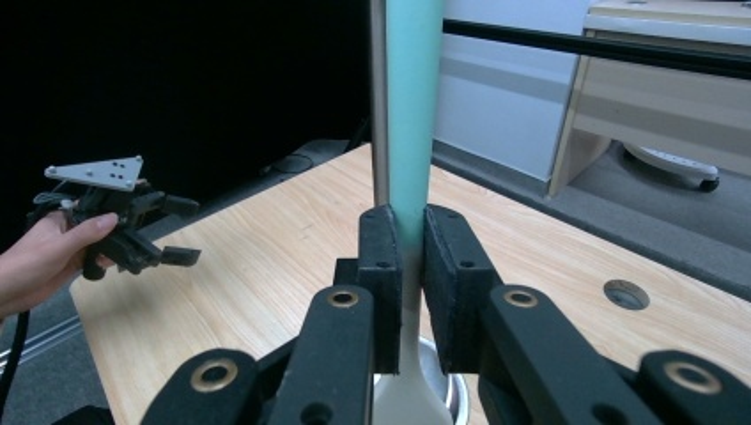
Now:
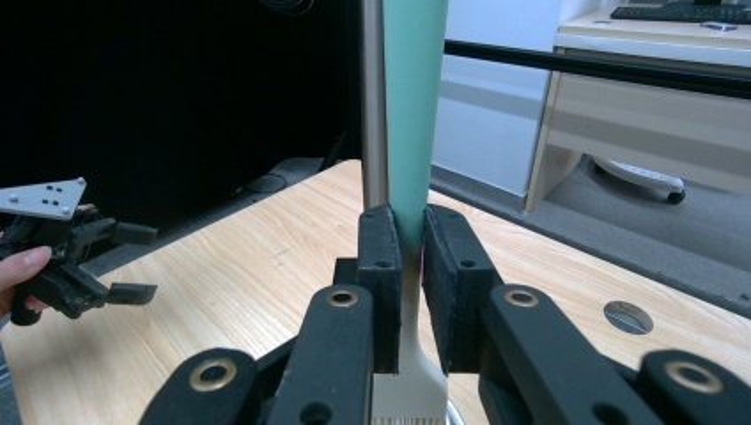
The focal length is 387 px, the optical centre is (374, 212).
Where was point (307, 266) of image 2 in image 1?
[330, 240]
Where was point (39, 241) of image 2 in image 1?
[107, 209]
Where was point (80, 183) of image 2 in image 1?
[138, 160]
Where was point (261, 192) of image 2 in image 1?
[288, 172]
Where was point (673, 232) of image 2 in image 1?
[703, 221]
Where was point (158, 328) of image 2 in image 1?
[199, 288]
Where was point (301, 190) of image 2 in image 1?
[326, 170]
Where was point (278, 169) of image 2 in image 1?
[304, 149]
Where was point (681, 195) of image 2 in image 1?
[714, 183]
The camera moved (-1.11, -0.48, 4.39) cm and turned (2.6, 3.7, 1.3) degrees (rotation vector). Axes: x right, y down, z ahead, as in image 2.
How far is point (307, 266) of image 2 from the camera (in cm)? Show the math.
In image 1: (330, 240)
Lens distortion: small
Corrected for the turn = (330, 240) rotated by (-2.6, -3.7, -1.3) degrees = (305, 259)
Disparity in y = 259 - 266 = -7 px, too small to triangulate
Depth ~ 53.7 cm
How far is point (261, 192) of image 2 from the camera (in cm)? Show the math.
In image 1: (288, 172)
Lens distortion: small
Corrected for the turn = (288, 172) rotated by (-2.6, -3.7, -1.3) degrees = (261, 191)
Disparity in y = 191 - 192 = -1 px, too small to triangulate
Depth ~ 169.2 cm
